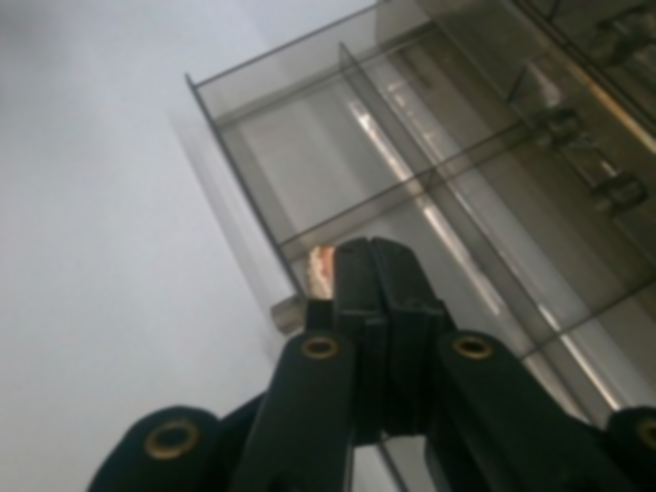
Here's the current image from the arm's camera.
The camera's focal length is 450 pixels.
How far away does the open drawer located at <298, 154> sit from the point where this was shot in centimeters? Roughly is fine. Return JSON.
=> {"value_cm": 19}
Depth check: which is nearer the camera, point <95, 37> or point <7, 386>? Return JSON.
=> {"value": "point <7, 386>"}
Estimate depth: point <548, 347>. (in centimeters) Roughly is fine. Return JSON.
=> {"value_cm": 16}
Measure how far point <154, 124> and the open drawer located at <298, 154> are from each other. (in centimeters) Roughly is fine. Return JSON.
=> {"value_cm": 7}
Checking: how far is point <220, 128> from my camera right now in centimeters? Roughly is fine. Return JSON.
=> {"value_cm": 20}
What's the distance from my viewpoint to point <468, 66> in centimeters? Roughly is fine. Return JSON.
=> {"value_cm": 20}
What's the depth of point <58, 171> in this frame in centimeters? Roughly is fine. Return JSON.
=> {"value_cm": 20}
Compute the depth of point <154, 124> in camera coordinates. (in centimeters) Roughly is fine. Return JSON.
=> {"value_cm": 20}
